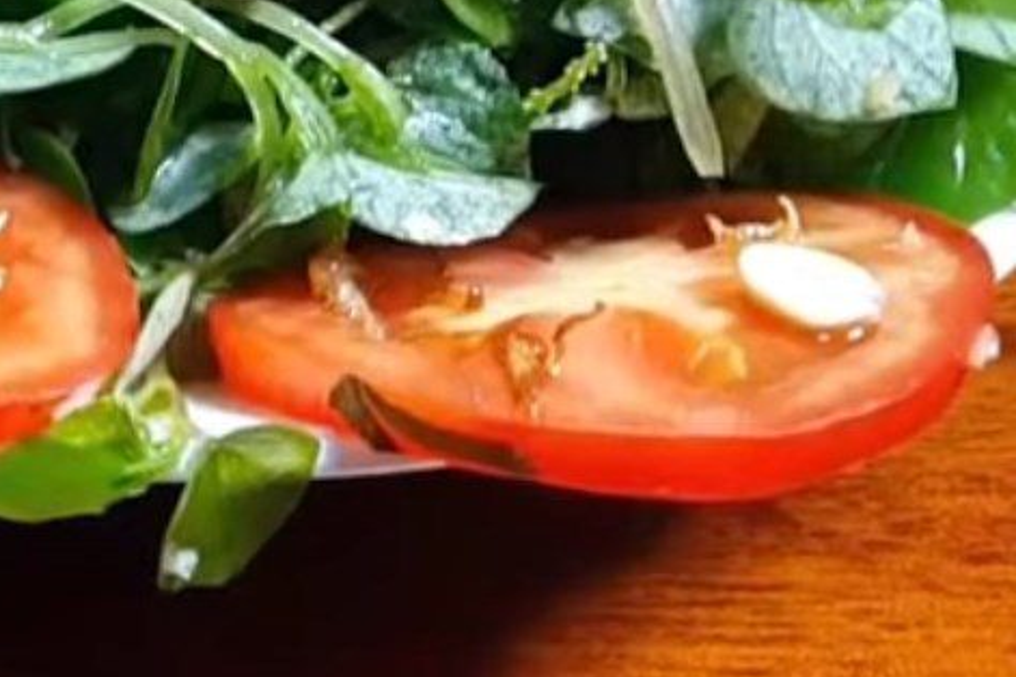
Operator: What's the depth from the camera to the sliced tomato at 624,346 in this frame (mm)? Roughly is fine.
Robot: Close to 393 millimetres.
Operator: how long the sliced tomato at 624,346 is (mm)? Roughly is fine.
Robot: It's about 64 millimetres long.
